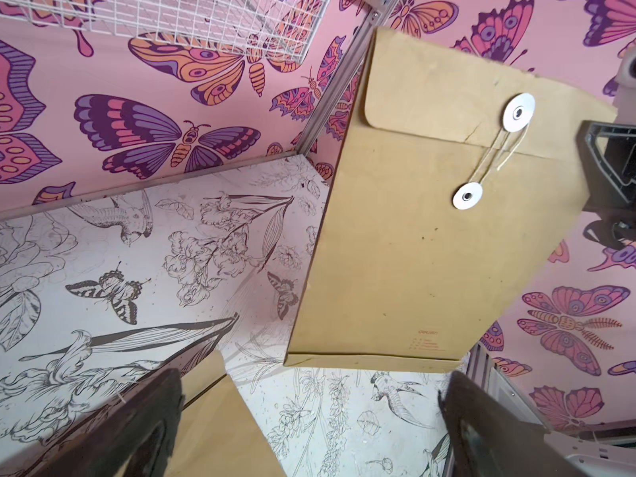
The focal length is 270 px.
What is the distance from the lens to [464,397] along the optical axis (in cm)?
8.4

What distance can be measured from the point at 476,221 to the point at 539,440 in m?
0.200

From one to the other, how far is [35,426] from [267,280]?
1.065ft

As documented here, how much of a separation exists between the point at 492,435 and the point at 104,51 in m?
0.475

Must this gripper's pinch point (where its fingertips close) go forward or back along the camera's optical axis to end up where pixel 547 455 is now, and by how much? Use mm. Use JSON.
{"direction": "back", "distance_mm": 35}

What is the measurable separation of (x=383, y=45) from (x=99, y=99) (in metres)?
0.393

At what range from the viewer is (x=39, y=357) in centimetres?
30.1

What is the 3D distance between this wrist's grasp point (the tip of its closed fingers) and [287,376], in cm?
37.7

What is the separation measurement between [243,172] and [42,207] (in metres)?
0.354

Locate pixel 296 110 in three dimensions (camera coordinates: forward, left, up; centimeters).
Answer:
(70.2, 5.7, 31.7)

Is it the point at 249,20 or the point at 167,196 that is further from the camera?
the point at 167,196

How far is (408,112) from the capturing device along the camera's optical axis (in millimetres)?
179

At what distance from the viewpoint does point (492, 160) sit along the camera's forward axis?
20.9 centimetres

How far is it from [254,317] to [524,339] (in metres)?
0.667

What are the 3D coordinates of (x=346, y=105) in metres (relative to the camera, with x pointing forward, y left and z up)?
(0.742, -0.077, 0.347)

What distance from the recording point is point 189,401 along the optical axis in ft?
1.149

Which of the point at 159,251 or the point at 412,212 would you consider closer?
the point at 412,212

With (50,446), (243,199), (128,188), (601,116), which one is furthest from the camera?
(243,199)

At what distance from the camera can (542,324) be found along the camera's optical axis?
64.1cm

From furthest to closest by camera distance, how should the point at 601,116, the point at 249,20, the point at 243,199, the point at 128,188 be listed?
1. the point at 243,199
2. the point at 128,188
3. the point at 249,20
4. the point at 601,116

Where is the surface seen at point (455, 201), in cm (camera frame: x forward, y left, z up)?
(22.3, -11.3, 2.9)

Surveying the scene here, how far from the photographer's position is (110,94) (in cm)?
35.9

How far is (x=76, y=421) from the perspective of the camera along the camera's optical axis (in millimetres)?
291

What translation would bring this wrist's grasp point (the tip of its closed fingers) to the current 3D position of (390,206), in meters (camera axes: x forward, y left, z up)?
(0.120, -0.059, 0.074)

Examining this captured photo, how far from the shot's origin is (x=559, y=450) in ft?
1.344

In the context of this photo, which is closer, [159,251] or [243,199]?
[159,251]

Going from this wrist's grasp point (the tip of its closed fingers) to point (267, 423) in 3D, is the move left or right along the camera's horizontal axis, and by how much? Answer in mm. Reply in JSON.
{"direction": "left", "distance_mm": 72}
